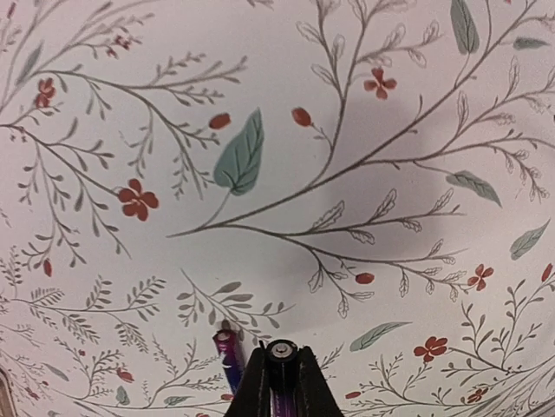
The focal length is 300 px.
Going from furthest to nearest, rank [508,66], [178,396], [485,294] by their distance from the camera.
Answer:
1. [178,396]
2. [485,294]
3. [508,66]

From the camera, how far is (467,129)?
0.104m

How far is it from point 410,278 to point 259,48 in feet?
0.375

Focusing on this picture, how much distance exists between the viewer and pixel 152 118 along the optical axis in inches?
4.26

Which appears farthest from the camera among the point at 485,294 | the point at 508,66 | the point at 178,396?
the point at 178,396

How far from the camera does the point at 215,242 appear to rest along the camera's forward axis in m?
0.120

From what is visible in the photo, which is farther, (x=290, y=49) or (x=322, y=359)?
(x=322, y=359)

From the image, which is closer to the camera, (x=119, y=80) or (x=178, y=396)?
(x=119, y=80)

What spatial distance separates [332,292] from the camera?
0.405 ft

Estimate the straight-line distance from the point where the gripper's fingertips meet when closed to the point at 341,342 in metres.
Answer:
0.049

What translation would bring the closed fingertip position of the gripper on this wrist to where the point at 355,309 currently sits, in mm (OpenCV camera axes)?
(33, -6, 32)

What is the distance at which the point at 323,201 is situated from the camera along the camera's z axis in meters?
0.114

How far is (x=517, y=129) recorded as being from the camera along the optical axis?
102 mm

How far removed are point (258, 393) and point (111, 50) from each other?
0.450 ft

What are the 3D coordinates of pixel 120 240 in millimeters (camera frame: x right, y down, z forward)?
(-72, 15, 122)

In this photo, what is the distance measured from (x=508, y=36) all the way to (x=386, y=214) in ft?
0.342

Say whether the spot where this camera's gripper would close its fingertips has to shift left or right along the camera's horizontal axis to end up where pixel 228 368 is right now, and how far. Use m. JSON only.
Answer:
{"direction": "left", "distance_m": 0.027}

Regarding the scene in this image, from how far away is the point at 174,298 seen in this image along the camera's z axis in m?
0.128

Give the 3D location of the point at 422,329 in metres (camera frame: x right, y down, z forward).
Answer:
(0.072, 0.062, 0.128)

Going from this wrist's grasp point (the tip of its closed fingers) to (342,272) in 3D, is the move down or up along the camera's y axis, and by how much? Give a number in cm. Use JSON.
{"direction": "up", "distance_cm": 2.5}

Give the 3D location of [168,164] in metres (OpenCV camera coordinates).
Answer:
(-0.044, -0.017, 0.113)

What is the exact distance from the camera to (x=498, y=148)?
0.104 m

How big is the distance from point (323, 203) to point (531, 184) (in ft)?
0.347

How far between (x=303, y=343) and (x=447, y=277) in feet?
0.245

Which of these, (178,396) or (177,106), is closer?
(177,106)

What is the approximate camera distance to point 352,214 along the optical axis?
0.376ft

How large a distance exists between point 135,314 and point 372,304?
0.381ft
